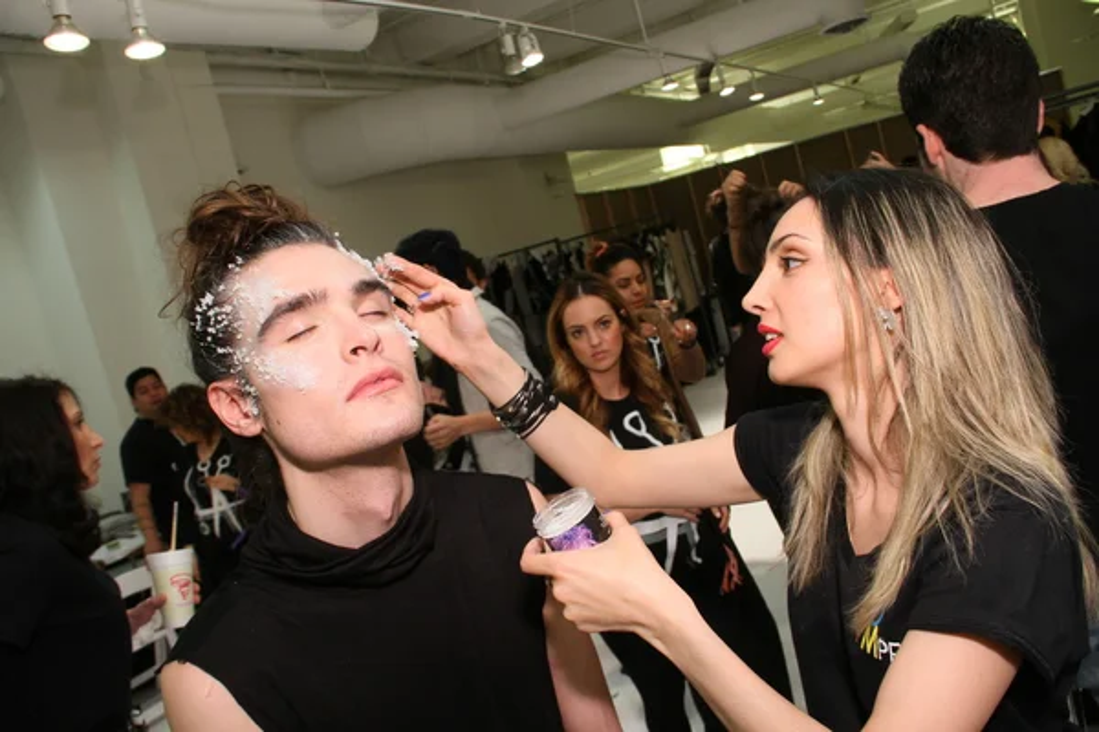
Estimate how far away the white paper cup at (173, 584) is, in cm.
245.3
